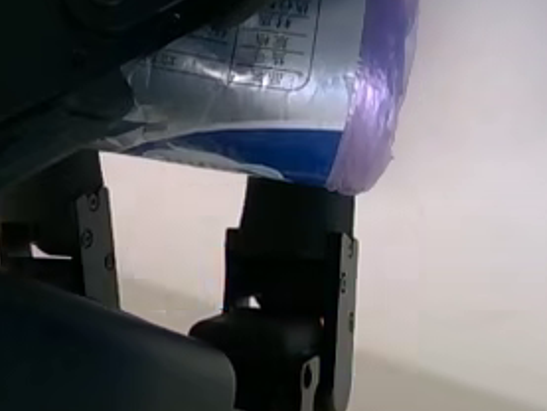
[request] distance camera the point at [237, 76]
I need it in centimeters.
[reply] approximately 11.5 cm
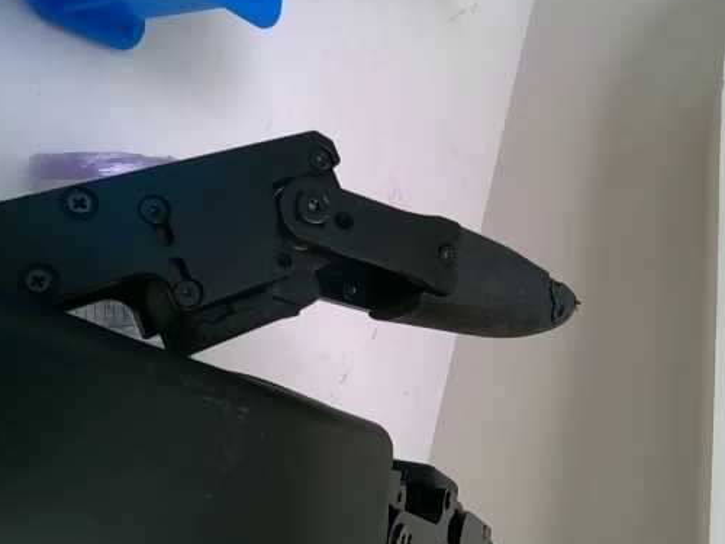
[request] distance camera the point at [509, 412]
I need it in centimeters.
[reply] approximately 55.8 cm
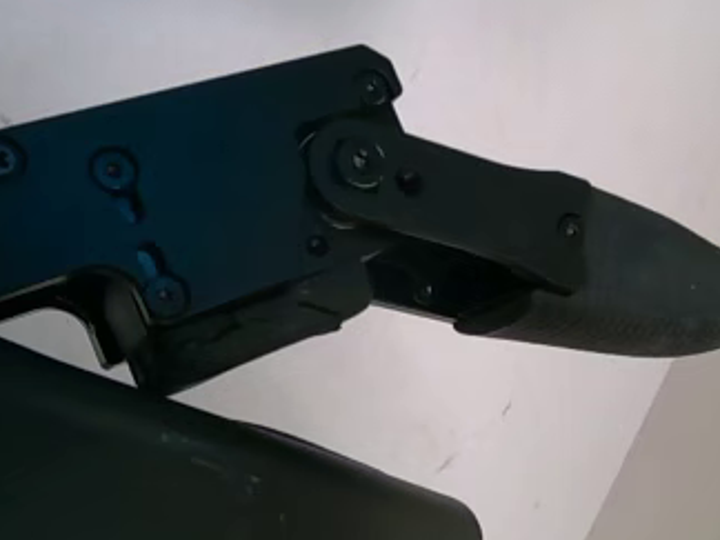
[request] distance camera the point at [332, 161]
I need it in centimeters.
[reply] approximately 8.2 cm
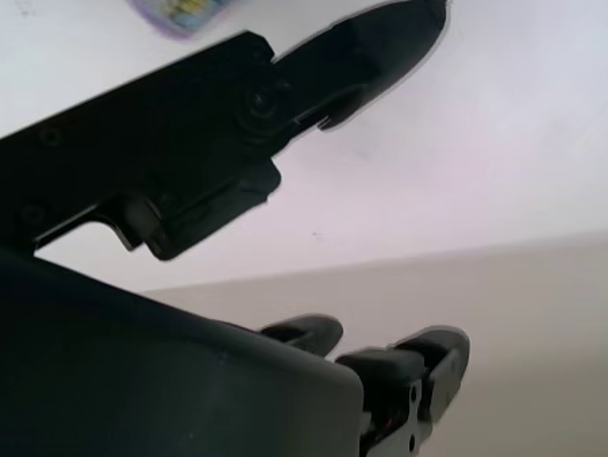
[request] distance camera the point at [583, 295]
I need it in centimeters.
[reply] approximately 52.8 cm
